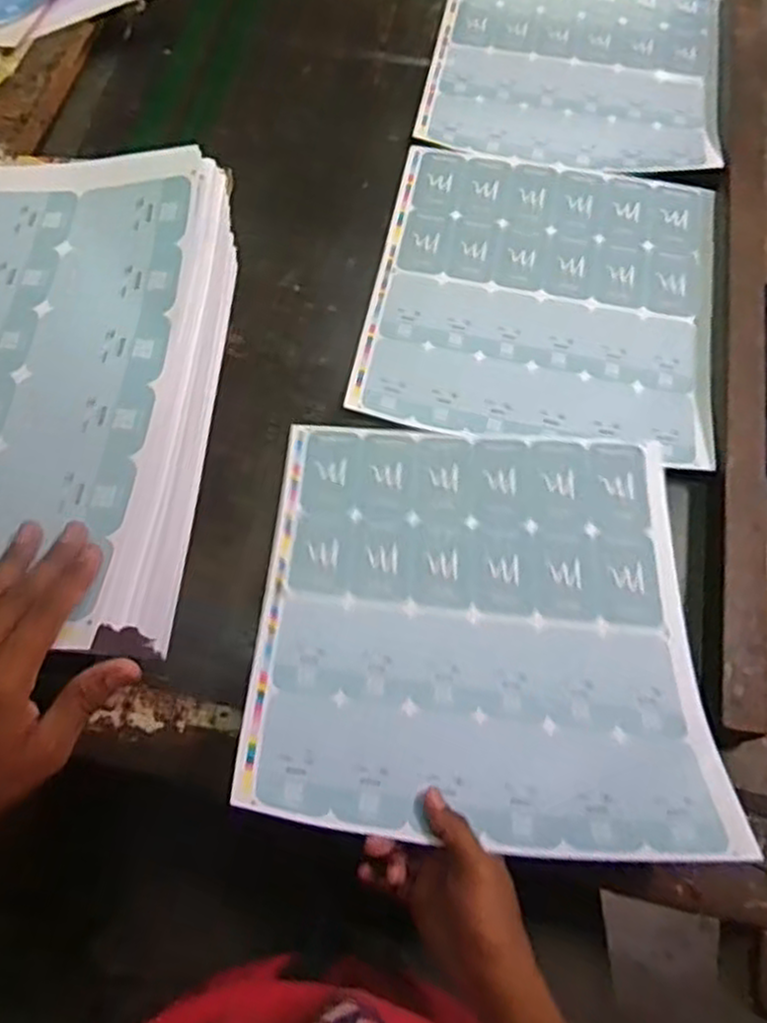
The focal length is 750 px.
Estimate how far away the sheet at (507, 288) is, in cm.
81.4
